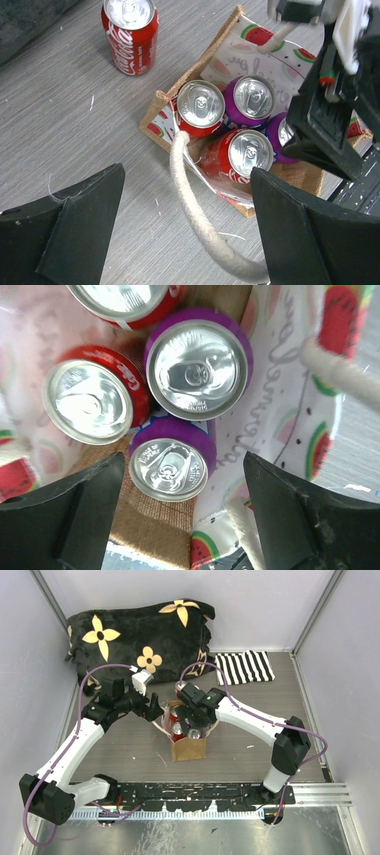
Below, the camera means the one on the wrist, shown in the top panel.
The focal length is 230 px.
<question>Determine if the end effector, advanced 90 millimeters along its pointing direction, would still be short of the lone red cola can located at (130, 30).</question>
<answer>Yes</answer>
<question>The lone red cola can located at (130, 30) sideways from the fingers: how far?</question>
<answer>Left: 2.5 inches</answer>
